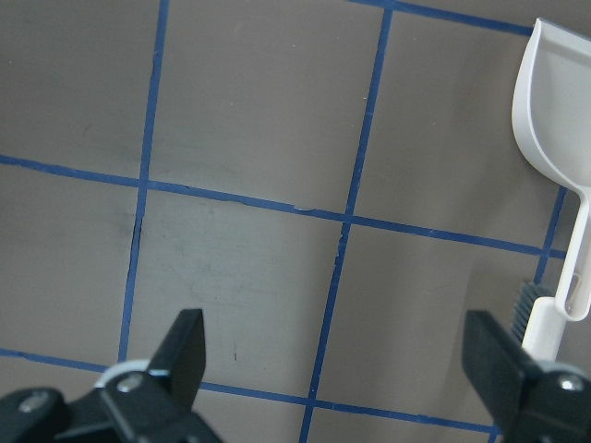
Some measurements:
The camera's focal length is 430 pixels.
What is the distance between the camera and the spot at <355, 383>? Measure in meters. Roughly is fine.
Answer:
0.51 meters.
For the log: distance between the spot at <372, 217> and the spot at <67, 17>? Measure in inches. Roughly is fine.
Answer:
16 inches.
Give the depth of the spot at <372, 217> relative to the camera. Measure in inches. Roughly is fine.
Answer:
19 inches.
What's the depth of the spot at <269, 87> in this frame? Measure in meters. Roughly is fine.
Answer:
0.48 meters.
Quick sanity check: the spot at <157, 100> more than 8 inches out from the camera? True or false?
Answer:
True.
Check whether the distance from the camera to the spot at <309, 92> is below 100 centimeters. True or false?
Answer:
True.
